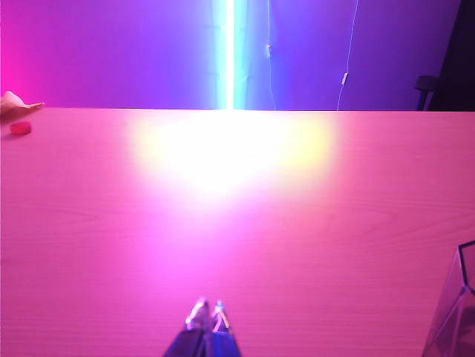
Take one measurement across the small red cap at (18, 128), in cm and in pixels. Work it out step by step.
True size ≈ 3.6 cm
Endpoints: (10, 130), (31, 127)
Size in the image = sqrt((31 - 10)^2 + (130 - 127)^2) = 21 px
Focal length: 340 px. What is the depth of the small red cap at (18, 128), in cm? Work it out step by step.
Depth = focal length * true size / size in the image = 340 * 3.6 / 21 = 58.3 cm
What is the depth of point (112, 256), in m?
0.329
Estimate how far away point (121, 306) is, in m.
0.278
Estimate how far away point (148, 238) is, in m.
0.353
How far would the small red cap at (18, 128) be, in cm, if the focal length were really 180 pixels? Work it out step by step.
Depth = focal length * true size / size in the image = 180 * 3.6 / 21 = 30.9 cm
